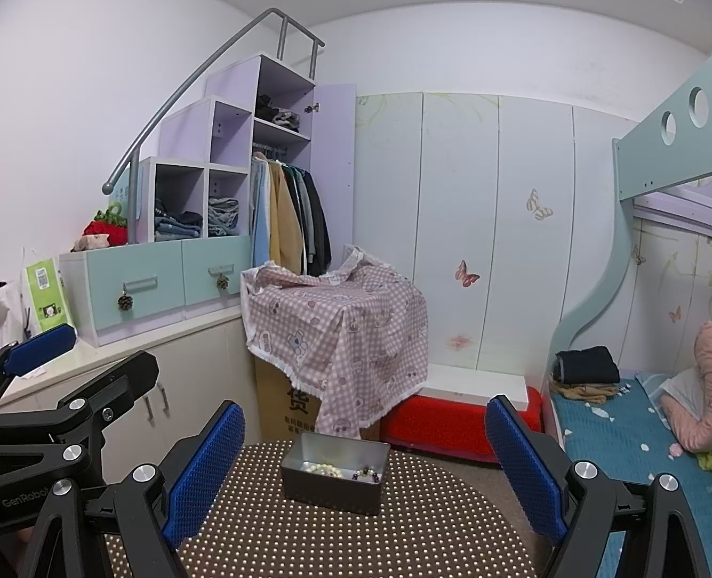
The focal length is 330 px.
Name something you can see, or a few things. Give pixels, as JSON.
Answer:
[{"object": "tin", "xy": [332, 472]}]

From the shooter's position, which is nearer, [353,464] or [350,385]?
[353,464]

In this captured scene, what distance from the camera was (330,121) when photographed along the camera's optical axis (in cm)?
169.0

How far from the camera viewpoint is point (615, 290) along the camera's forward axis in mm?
1267

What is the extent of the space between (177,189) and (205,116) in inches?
12.50

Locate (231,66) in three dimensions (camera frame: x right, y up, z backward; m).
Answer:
(-0.622, 1.139, -1.299)

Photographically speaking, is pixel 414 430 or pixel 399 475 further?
pixel 414 430

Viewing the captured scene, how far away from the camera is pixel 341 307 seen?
107.3cm

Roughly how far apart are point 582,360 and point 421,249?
3.238 feet

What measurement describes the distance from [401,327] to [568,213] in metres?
1.01

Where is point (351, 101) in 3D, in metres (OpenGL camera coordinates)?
(-0.027, 1.061, -1.644)

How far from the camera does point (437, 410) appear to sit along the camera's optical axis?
1.39m

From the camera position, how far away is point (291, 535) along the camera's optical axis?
0.34 meters

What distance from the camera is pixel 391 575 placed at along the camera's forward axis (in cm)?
27.6

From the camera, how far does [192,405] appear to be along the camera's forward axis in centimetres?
100.7

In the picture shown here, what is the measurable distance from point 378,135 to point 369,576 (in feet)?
6.05

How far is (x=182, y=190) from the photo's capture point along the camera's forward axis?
116.4 centimetres

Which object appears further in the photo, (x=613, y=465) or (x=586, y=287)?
(x=586, y=287)
